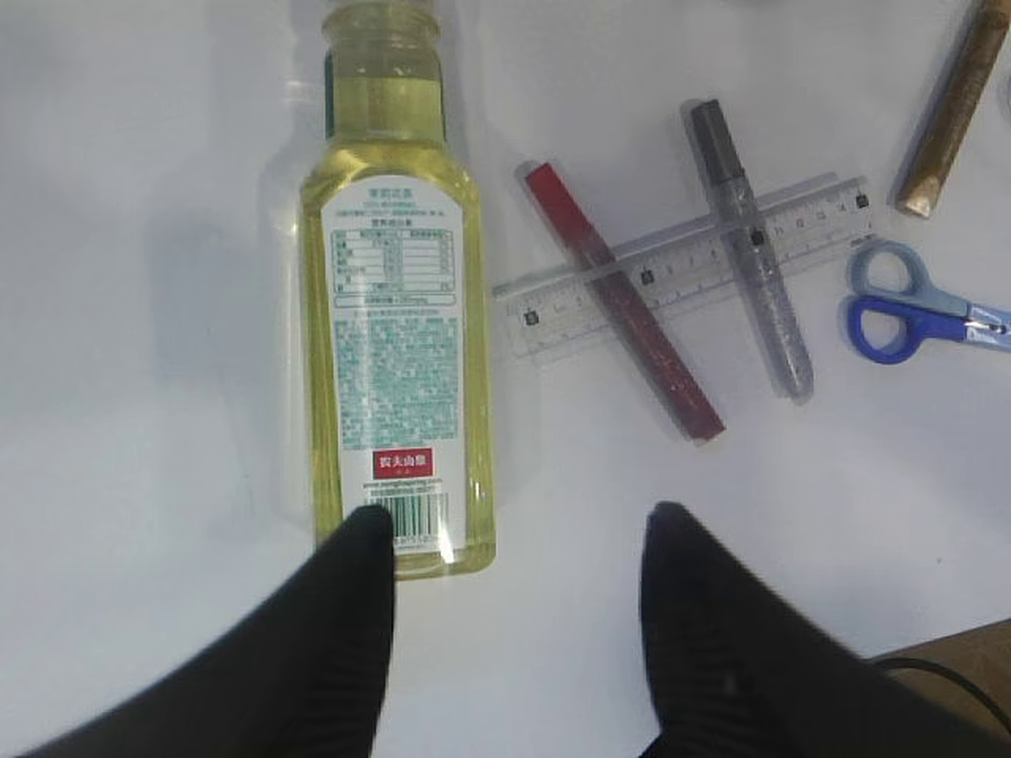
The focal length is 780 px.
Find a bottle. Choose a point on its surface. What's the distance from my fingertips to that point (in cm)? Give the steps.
Where the fingertips would meet: pixel (521, 557), depth ≈ 12.0 cm
Bottle: pixel (392, 302), depth ≈ 24.2 cm
Ahead = object depth - fingertip depth = 24.2 - 12.0 = 12.2 cm
Right of the fingertips ≈ -3.8 cm
Down from the fingertips ≈ -4.7 cm
Total distance = √(ahead² + right² + down²) = √(12.2² + (-3.8)² + (-4.7)²) = 13.6 cm
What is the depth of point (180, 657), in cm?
28.7
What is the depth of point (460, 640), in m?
0.306
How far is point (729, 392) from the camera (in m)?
0.329
